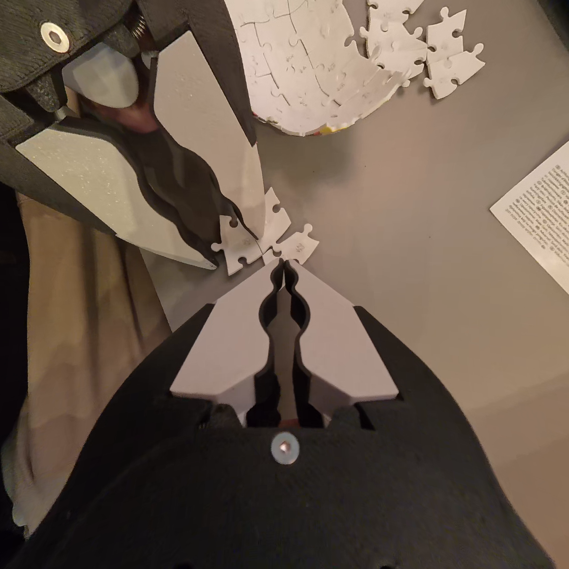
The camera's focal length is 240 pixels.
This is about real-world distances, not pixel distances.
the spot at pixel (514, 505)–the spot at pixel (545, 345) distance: 9.9 cm.
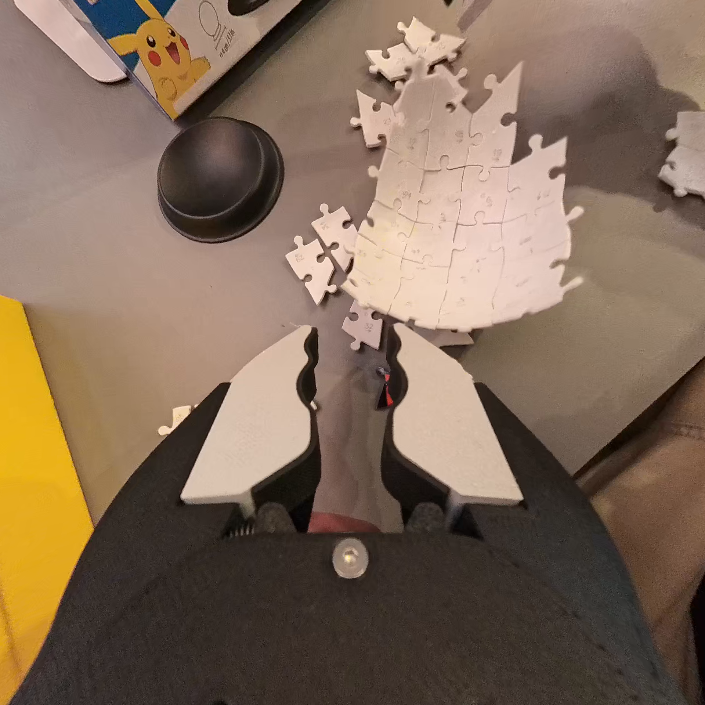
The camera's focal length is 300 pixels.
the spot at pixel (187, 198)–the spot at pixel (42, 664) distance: 21.7 cm.
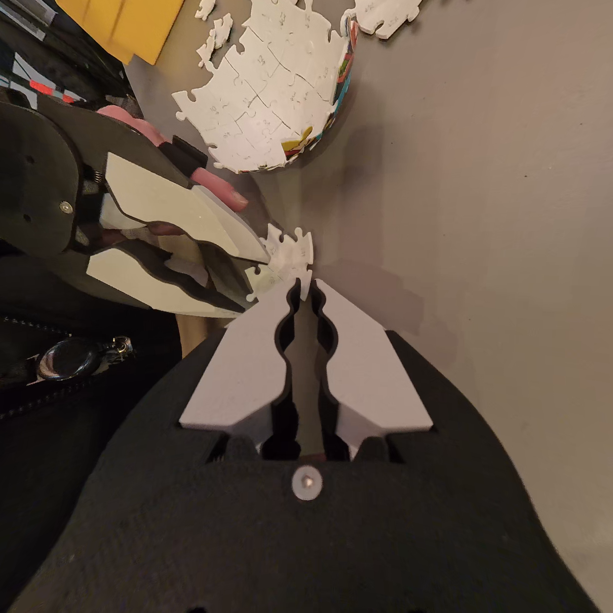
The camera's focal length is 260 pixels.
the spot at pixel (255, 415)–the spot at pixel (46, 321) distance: 19.5 cm.
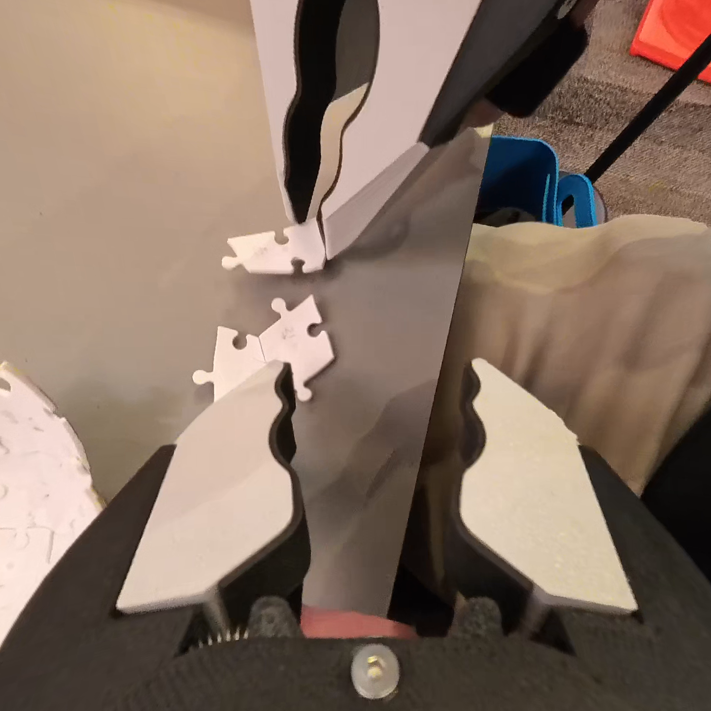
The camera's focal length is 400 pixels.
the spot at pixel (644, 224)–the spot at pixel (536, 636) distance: 20.9 cm.
